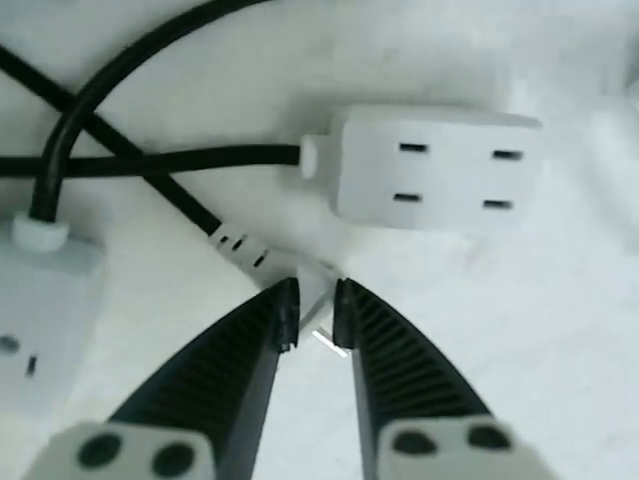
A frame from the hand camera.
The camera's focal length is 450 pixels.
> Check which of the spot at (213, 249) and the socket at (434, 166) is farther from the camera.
The spot at (213, 249).
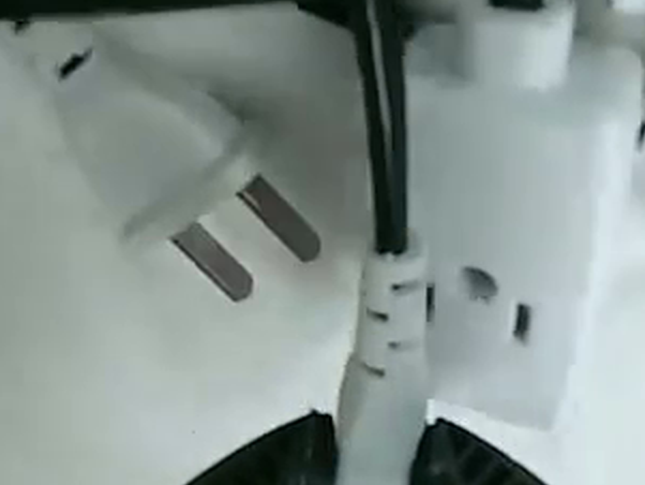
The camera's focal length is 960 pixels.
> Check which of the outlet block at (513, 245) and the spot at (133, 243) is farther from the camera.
The spot at (133, 243).
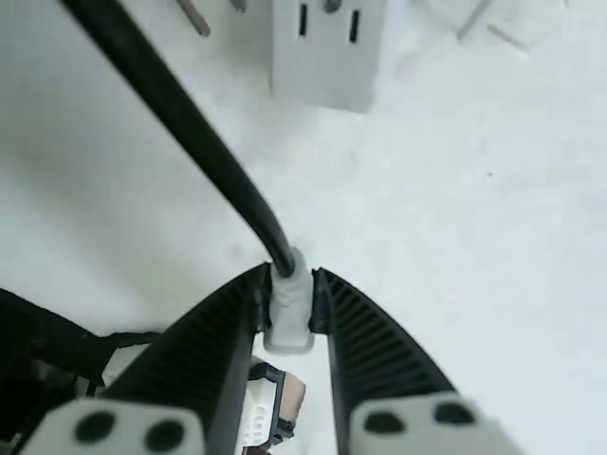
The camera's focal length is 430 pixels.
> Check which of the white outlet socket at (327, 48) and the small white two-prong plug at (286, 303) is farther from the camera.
The small white two-prong plug.
